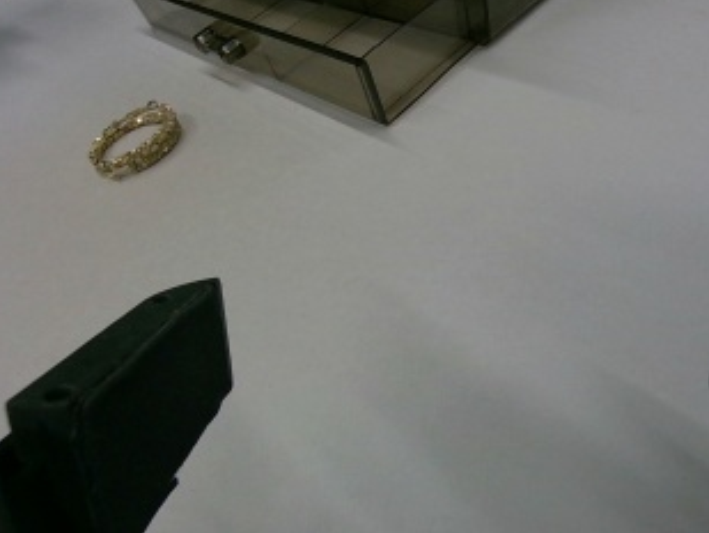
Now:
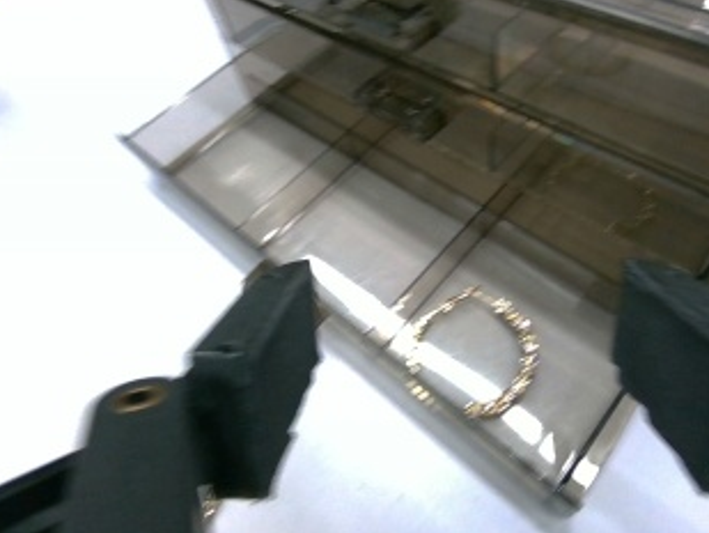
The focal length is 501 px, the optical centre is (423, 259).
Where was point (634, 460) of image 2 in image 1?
[444, 97]
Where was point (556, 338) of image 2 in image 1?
[404, 52]
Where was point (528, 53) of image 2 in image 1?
out of view
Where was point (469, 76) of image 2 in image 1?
out of view
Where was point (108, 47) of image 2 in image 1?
out of view
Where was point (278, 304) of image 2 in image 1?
on the gripper
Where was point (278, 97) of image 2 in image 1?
out of view
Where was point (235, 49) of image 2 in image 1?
out of view
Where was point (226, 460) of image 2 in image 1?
on the gripper
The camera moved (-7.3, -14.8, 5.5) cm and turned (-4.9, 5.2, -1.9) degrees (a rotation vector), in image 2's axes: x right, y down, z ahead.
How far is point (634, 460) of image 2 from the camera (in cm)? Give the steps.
Same point in image 1: (444, 97)
Lens distortion: small
Corrected for the turn = (444, 97) rotated by (4.9, -5.2, 1.9) degrees = (405, 48)
Parallax in y = 48 − 460 = -412 px
Pixels from centre = 48 − 259 = -211 px
Depth = (focal length × move down − pixels from centre × move ahead) / parallax = (501 × (-14.8) − (-211) × 5.5) / (-412) = (-7414.8 − (-1160.5)) / (-412) = -6254.3 / (-412) = 15.2 cm
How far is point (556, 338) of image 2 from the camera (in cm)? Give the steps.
Same point in image 1: (404, 52)
Lens distortion: small
Corrected for the turn = (404, 52) rotated by (4.9, -5.2, 1.9) degrees = (364, -3)
Parallax in y = -3 − 338 = -341 px
Pixels from centre = -3 − 259 = -262 px
Depth = (focal length × move down − pixels from centre × move ahead) / parallax = (501 × (-14.8) − (-262) × 5.5) / (-341) = (-7414.8 − (-1441)) / (-341) = -5973.8 / (-341) = 17.5 cm
